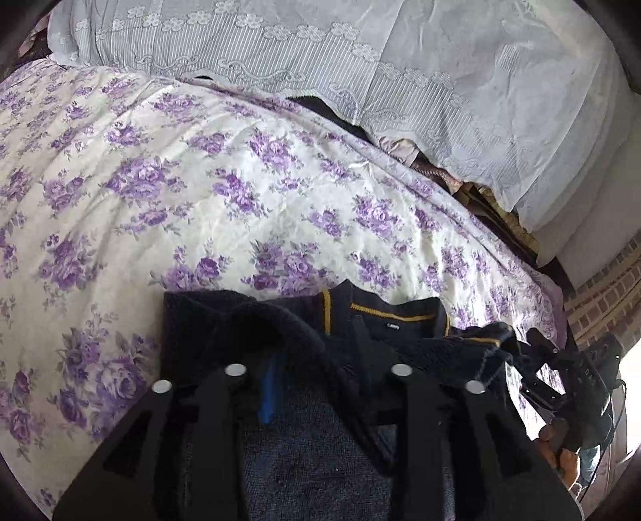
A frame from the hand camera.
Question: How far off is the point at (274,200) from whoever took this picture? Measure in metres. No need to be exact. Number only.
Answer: 0.24

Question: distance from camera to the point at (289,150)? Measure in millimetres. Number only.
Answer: 290

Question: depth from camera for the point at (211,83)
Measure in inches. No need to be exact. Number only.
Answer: 13

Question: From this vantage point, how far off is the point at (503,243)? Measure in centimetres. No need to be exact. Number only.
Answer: 50

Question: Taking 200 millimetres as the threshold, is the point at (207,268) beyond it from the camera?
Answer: no

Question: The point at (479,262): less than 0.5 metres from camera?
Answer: yes

